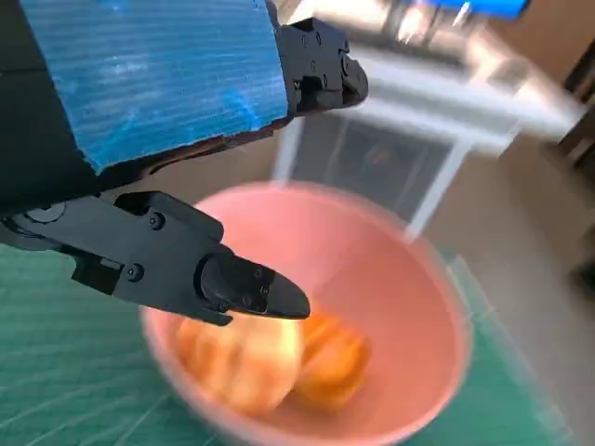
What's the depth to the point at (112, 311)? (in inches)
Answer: ~11.4 in
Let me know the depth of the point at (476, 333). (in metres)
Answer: ~0.370 m
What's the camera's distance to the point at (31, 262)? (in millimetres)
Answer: ~306 mm
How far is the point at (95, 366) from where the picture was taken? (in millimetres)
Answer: ~254 mm
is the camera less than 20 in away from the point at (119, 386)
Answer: yep
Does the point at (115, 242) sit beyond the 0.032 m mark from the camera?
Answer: yep
